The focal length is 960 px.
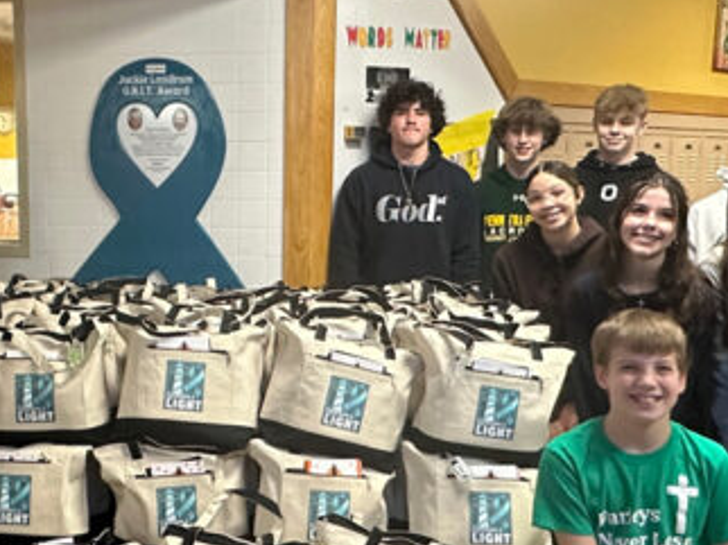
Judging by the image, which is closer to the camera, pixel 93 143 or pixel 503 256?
pixel 503 256

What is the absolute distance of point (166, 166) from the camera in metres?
4.16

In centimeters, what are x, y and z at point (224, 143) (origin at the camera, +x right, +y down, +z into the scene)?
(-62, -56, 415)

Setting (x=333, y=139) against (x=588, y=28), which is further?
(x=588, y=28)

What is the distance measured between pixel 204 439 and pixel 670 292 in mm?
1296

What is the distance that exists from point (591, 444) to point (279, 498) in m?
0.76

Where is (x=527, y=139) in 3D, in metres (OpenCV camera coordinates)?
(0.58, -0.49, 3.67)

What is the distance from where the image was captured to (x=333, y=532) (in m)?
2.24

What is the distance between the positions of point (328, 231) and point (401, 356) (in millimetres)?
1703

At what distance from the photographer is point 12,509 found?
7.40ft

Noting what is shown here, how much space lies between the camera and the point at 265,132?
412 cm

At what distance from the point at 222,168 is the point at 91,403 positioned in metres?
1.97

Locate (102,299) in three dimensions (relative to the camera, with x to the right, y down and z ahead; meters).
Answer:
(-0.79, 0.08, 2.82)

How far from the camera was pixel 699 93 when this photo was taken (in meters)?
6.24

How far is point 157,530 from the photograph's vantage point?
2271mm

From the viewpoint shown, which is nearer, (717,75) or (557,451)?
(557,451)

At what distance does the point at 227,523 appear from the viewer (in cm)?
237

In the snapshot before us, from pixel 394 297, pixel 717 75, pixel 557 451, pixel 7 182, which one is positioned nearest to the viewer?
pixel 557 451

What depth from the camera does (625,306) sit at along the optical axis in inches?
109

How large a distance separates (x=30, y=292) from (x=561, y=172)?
1659 millimetres

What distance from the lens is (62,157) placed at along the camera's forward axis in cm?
423

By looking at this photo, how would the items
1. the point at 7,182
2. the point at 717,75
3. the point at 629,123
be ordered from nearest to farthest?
1. the point at 629,123
2. the point at 7,182
3. the point at 717,75

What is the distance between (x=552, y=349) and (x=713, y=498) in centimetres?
63
